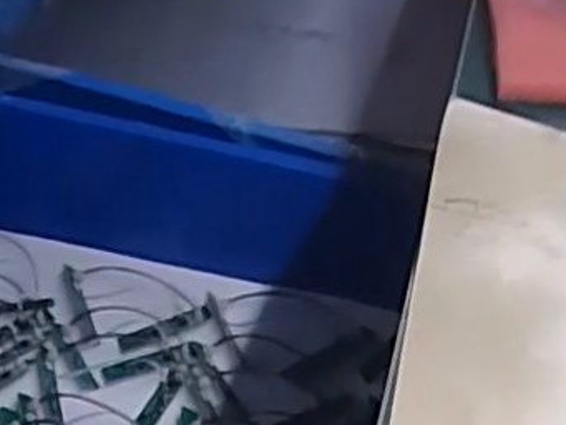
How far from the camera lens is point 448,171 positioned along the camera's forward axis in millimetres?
470

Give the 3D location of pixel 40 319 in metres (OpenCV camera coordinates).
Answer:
(-0.214, 0.094, 0.818)

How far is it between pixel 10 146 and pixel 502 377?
0.569 m

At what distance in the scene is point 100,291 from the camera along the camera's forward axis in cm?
83.8

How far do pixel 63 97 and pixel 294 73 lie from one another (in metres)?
0.228

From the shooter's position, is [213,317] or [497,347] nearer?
[497,347]

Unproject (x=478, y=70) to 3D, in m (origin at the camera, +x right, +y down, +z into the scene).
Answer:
(0.109, -0.079, 0.571)

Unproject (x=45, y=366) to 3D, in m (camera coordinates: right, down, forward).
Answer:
(-0.200, 0.129, 0.780)

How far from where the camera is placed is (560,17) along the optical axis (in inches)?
23.10

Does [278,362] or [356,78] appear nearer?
[278,362]

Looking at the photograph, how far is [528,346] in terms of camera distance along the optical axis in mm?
390

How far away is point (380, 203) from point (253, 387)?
18.2 cm

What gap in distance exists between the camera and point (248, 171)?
811mm

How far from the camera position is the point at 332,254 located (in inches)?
32.61

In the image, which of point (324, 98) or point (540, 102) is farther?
point (324, 98)

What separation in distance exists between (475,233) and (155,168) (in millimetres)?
433

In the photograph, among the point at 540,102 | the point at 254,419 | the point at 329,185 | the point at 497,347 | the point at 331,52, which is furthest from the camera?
the point at 331,52

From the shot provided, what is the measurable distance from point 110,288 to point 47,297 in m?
0.057

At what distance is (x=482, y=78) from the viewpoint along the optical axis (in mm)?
568

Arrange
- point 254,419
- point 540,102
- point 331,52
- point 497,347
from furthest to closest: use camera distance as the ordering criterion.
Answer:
point 331,52
point 254,419
point 540,102
point 497,347

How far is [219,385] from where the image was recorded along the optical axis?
77.6cm

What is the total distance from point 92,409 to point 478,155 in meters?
0.396

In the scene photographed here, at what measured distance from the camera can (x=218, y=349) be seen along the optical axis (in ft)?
2.641
